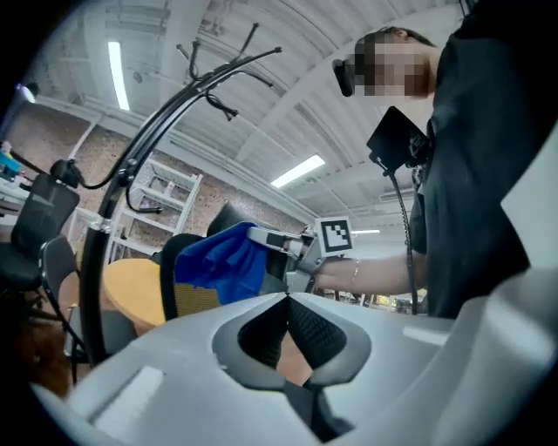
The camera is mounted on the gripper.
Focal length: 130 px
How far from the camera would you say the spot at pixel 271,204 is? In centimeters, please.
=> The spot at pixel 271,204 sits about 338.8 centimeters away.
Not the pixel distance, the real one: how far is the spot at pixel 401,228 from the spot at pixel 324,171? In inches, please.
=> My estimate is 128.3 inches.
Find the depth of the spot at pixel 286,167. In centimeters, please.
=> Approximately 271.5 centimeters.
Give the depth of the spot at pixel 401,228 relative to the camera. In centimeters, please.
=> 336.9 centimeters.
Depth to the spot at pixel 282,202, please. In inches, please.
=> Depth: 137.9 inches.
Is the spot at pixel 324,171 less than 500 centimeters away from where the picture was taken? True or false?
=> True.
